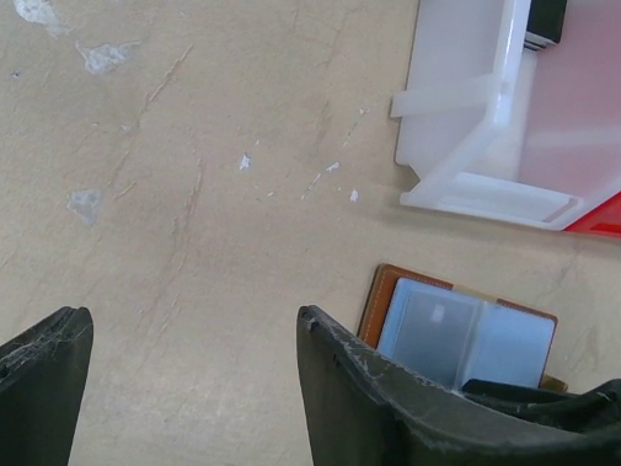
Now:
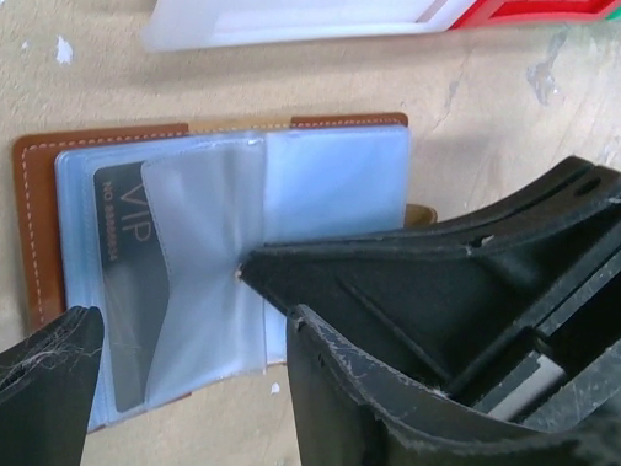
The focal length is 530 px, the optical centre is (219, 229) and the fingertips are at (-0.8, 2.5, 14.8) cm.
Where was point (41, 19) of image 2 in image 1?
[348, 178]
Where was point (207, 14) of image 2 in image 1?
[439, 194]
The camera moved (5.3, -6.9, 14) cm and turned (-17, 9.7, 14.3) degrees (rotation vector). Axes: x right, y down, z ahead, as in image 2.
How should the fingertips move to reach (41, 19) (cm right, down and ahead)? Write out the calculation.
Same point in image 1: (348, 178)
Lens distortion: small
Corrected for the turn = (348, 178) rotated by (17, -9.7, -14.3) degrees = (225, -7)
Disparity in x = 225 - 41 = 184 px
Pixels from centre = 225 - 219 = 6 px
Depth = (focal length × move right - pixels from centre × move ahead) / disparity = (530 × 5.3 - 6 × 14) / 184 = (2809 - 84) / 184 = 2725 / 184 = 14.8 cm
Right of the camera = (x - centre x) × depth / focal length = (41 - 219) × 14.8 / 530 = -5.0 cm
Down from the camera = (y - centre y) × depth / focal length = (19 - 229) × 14.8 / 530 = -5.9 cm
From the fingertips = (right, down, depth) - fingertips = (-5.0, -5.9, 14.8) - (-0.8, 2.5, 14.8) = (-4.2, -8.4, 0.0) cm
Between the fingers? no
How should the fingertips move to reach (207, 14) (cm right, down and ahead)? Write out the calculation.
Same point in image 1: (439, 194)
Lens distortion: small
Corrected for the turn = (439, 194) rotated by (17, -9.7, -14.3) degrees = (318, -10)
Disparity in x = 318 - 207 = 111 px
Pixels from centre = 318 - 219 = 99 px
Depth = (focal length × move right - pixels from centre × move ahead) / disparity = (530 × 5.3 - 99 × 14) / 111 = (2809 - 1386) / 111 = 1423 / 111 = 12.8 cm
Right of the camera = (x - centre x) × depth / focal length = (207 - 219) × 12.8 / 530 = -0.3 cm
Down from the camera = (y - centre y) × depth / focal length = (14 - 229) × 12.8 / 530 = -5.2 cm
From the fingertips = (right, down, depth) - fingertips = (-0.3, -5.2, 12.8) - (-0.8, 2.5, 14.8) = (0.5, -7.7, -2.0) cm
Between the fingers? no
